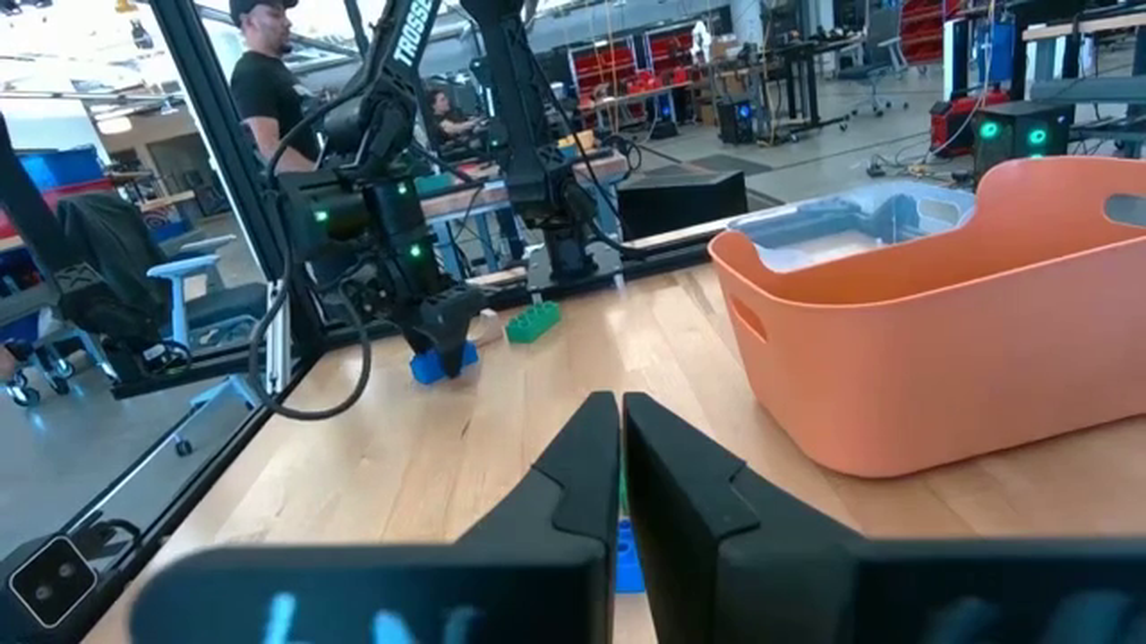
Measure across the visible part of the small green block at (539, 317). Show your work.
True size ≈ 7.0 cm
Opposite edges: (508, 339), (557, 306)
Apparent size = √((557 - 508)² + (339 - 306)²) = 59 px
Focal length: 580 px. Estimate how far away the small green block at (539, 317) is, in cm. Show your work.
Distance from the camera = focal length × true size / apparent size = 580 × 7.0 / 59 = 68.8 cm
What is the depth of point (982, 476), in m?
0.31
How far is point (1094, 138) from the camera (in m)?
3.08
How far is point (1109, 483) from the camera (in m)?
0.28
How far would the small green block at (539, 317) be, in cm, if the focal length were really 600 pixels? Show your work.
Distance from the camera = focal length × true size / apparent size = 600 × 7.0 / 59 = 71.2 cm
